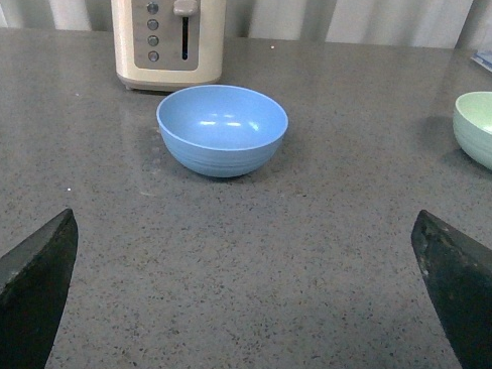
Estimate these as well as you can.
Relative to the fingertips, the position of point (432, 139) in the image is higher.
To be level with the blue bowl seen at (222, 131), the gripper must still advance 34 cm.
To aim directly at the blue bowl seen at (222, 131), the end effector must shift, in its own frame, down.
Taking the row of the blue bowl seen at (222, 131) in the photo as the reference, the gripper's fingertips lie below it.
